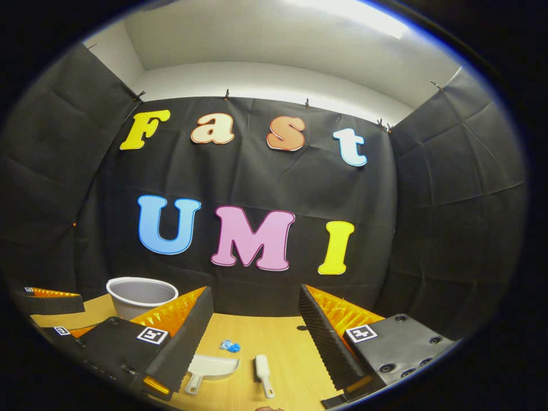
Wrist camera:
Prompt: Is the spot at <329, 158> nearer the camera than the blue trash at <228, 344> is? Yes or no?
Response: No.

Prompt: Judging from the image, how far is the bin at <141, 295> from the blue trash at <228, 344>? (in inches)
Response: About 14.4 in.

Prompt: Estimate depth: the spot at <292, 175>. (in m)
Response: About 0.853 m.

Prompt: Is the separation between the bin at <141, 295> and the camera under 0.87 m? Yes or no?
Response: Yes.

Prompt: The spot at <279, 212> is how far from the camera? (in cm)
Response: About 81.9 cm.

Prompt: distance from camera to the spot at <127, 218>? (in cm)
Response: About 69.0 cm.

